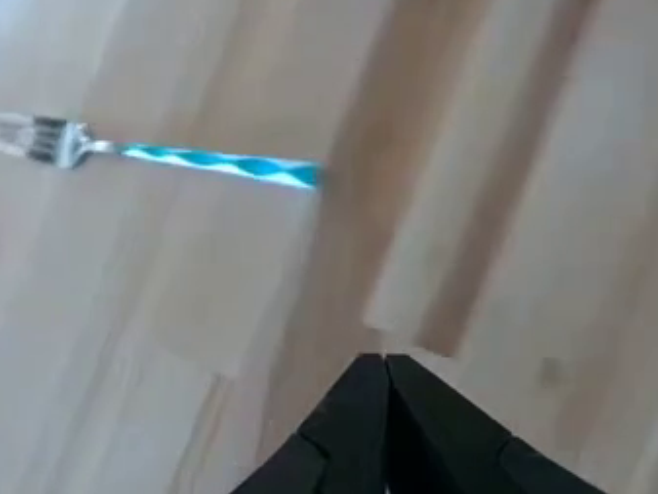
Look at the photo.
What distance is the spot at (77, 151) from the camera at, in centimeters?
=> 33.2 cm.
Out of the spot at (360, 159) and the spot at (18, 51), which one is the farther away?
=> The spot at (18, 51).
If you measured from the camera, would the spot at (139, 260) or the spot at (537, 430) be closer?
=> The spot at (537, 430).
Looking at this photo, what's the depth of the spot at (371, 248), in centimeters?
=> 28.7 cm.
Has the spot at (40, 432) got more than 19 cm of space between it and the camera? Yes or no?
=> Yes.
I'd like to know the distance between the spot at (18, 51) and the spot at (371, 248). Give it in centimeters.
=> 22.5 cm.
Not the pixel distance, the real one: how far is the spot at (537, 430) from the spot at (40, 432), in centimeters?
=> 24.4 cm.
